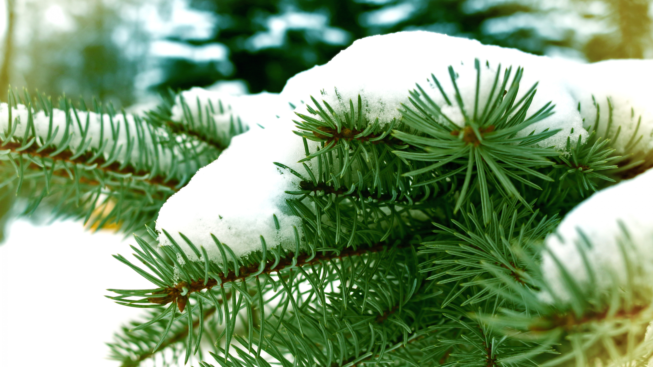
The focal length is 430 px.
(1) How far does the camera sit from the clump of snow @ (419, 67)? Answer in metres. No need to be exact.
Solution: 0.14 m
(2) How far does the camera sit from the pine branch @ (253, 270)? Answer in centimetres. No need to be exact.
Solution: 14 cm
